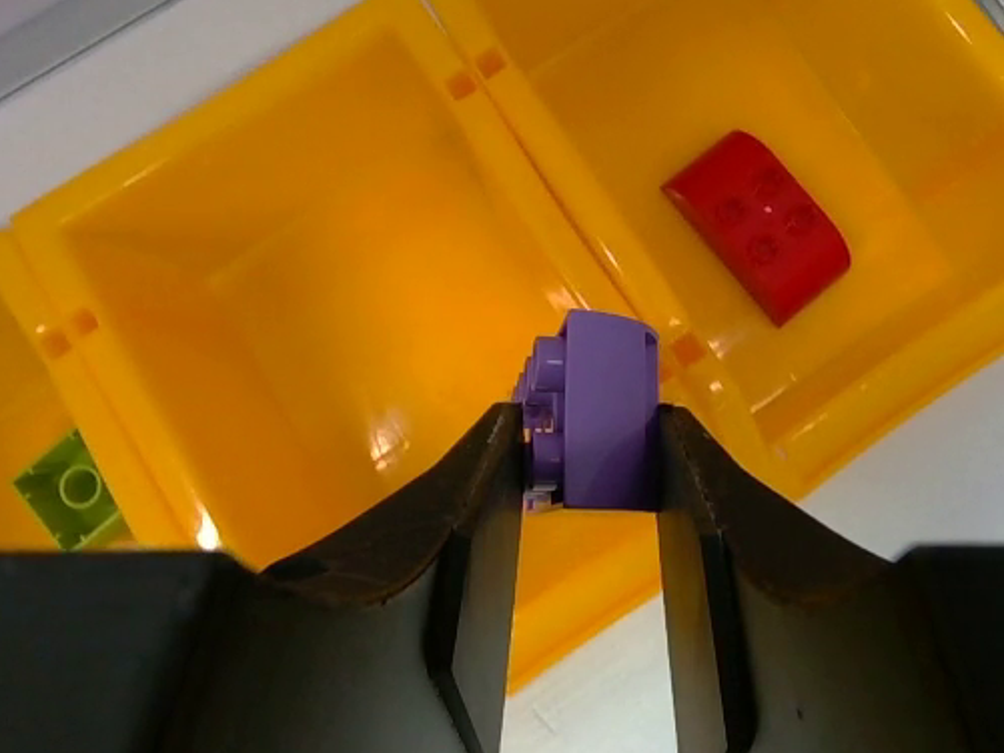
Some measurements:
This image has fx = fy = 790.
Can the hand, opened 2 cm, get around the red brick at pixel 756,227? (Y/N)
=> N
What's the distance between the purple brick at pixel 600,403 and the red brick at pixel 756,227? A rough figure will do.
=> 15 cm
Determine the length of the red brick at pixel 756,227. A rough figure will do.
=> 6 cm
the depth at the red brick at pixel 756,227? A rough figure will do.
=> 25 cm
